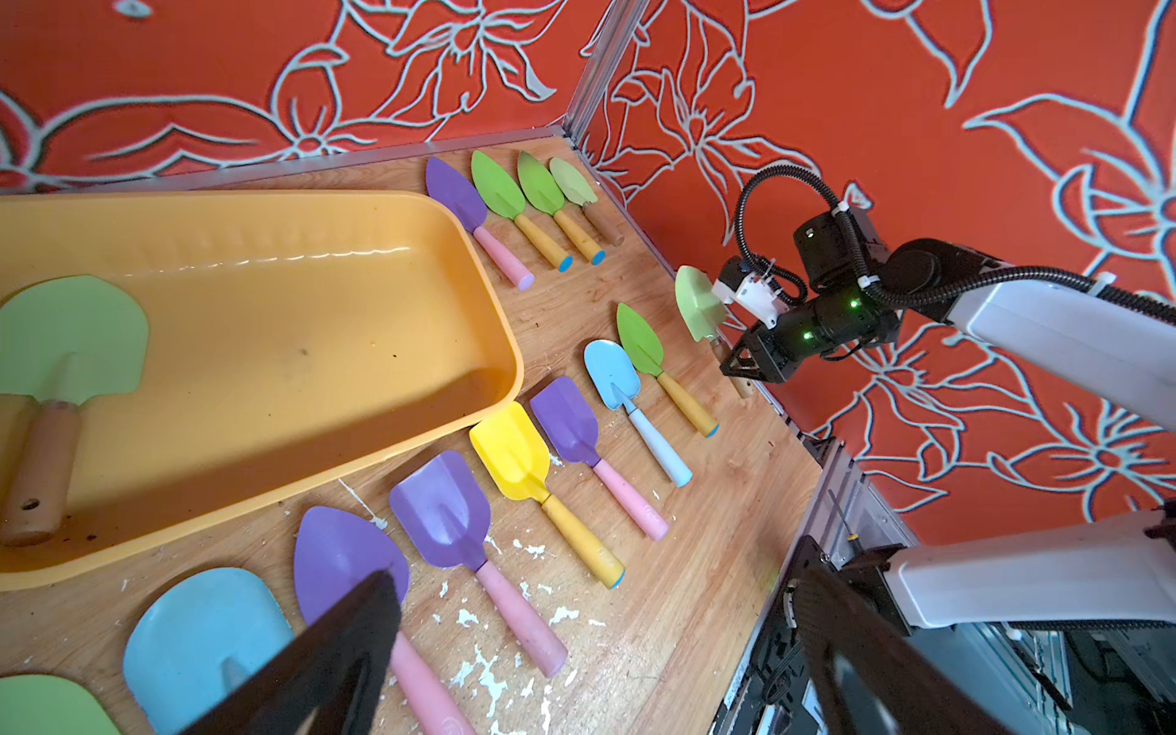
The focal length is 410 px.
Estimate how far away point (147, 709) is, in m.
0.251
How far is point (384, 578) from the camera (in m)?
0.093
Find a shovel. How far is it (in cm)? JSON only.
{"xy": [561, 409], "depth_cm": 48.0}
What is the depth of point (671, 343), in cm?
64.3
